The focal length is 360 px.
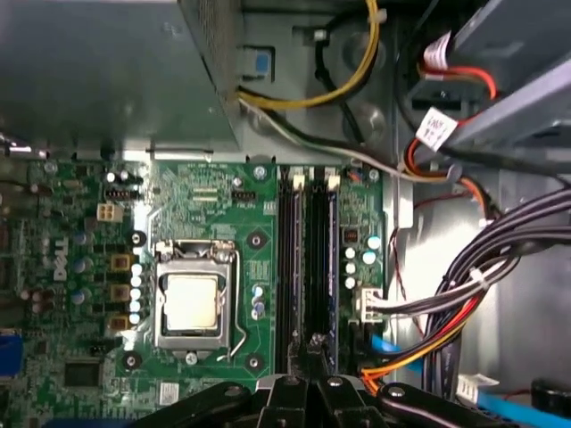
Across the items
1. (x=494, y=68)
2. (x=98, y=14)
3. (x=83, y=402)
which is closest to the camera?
(x=98, y=14)

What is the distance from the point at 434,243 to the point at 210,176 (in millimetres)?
157

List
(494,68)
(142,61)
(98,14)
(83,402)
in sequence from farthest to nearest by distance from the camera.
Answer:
1. (83,402)
2. (494,68)
3. (142,61)
4. (98,14)

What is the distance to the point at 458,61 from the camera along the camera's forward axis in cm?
18.2

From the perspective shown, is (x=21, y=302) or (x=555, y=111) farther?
(x=21, y=302)

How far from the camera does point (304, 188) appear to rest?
0.726 feet

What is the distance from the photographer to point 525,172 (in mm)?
163

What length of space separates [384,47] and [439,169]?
0.099 meters

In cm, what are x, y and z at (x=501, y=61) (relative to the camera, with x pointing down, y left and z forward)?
(-8.3, -11.5, 18.5)

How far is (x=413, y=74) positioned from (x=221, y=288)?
178 mm

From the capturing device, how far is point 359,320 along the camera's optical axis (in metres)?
0.212

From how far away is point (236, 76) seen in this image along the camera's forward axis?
0.207m

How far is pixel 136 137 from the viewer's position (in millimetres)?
206

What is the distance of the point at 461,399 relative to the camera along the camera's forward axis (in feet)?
0.600

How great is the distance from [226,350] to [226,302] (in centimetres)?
3.0

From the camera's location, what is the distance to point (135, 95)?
0.145 meters

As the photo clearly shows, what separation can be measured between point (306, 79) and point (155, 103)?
12.2 cm

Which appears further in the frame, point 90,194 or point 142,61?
point 90,194

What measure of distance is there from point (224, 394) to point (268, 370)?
13.3 cm

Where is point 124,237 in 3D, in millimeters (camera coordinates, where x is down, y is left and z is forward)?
(12, 100, 221)

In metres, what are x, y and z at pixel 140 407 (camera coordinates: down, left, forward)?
(0.116, 0.088, 0.214)

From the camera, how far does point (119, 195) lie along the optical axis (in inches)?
8.59
